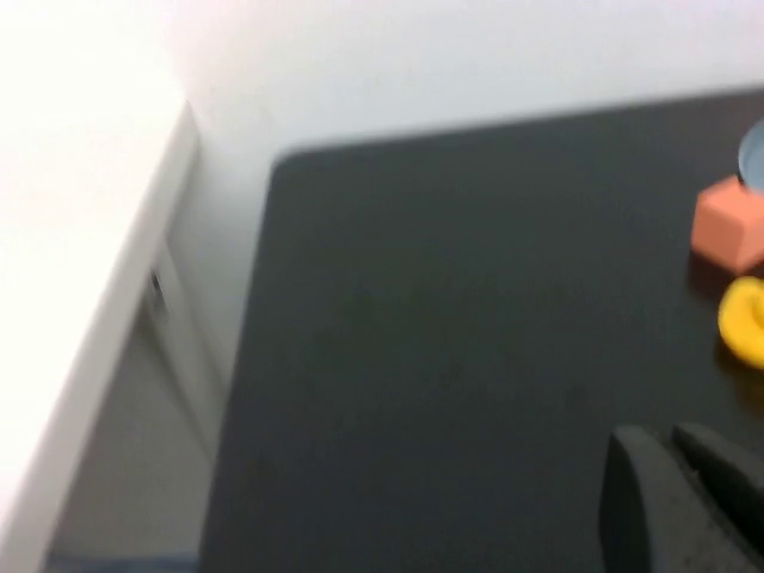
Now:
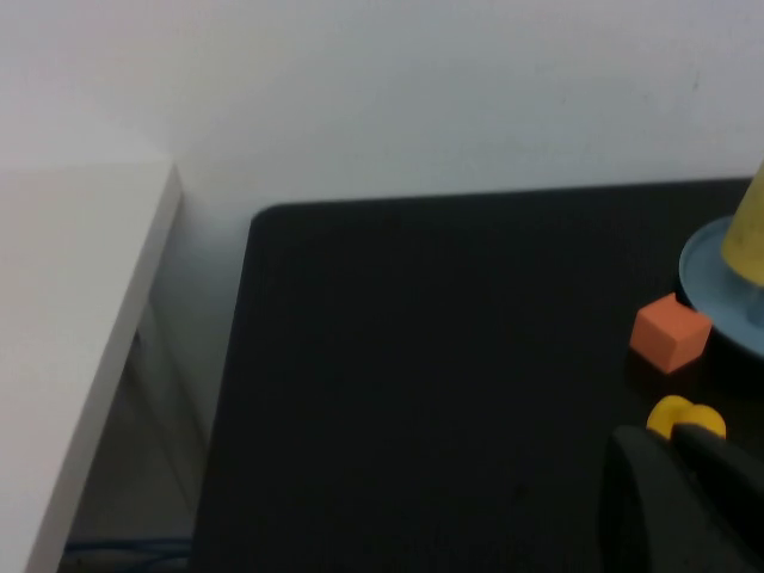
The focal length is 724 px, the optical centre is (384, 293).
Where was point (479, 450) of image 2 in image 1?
[527, 348]
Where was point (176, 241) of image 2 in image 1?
[193, 192]
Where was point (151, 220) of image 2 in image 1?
[162, 150]
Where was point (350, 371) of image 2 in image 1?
[379, 284]
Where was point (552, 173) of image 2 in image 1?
[589, 91]
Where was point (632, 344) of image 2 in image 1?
[693, 240]
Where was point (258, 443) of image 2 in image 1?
[281, 354]
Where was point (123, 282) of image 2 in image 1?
[132, 203]
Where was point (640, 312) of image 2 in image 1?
[701, 197]
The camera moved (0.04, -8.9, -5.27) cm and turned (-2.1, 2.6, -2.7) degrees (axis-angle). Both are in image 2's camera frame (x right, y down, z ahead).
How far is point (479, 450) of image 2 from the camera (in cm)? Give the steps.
Match in image 1: (527, 348)
Lens distortion: small
Corrected for the turn = (527, 348) rotated by (2.1, -2.6, 2.7) degrees = (491, 327)
Shift in y = 327 - 450 = -123 px
Pixels from centre = 327 - 293 = 34 px
Depth = (focal length * move down - pixels from centre * move ahead) / shift = (724 * (-8.9) - 34 * (-5.27)) / (-123) = (-6443.6 - (-179.18)) / (-123) = -6264.42 / (-123) = 50.9 cm
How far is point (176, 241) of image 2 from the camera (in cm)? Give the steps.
Match in image 1: (193, 192)
Lens distortion: small
Corrected for the turn = (193, 192) rotated by (2.1, -2.6, 2.7) degrees = (162, 153)
Shift in y = 153 - 241 = -88 px
Pixels from centre = 153 - 293 = -140 px
Depth = (focal length * move down - pixels from centre * move ahead) / shift = (724 * (-8.9) - (-140) * (-5.27)) / (-88) = (-6443.6 - 737.8) / (-88) = -7181.4 / (-88) = 81.6 cm
